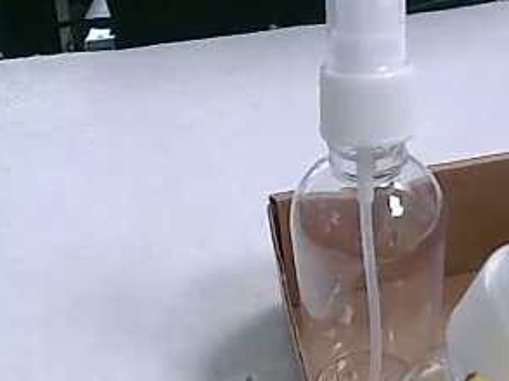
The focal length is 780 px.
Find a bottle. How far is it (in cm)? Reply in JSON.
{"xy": [367, 206], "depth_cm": 20.5}
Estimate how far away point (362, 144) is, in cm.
19.4
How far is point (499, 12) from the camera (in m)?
0.491
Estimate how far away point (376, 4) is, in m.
0.178
